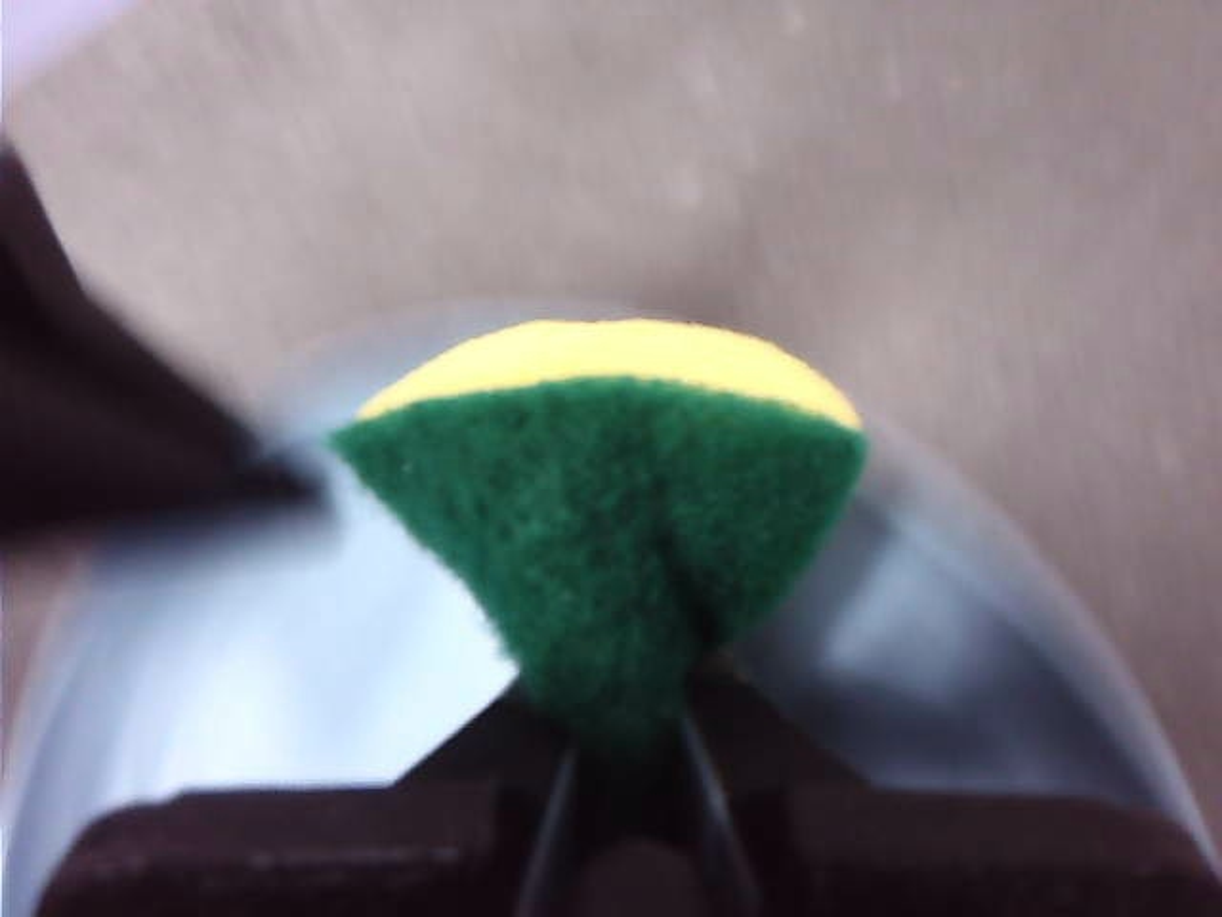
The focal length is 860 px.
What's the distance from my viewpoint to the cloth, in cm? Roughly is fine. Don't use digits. nine centimetres
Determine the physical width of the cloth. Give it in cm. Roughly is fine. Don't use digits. five centimetres
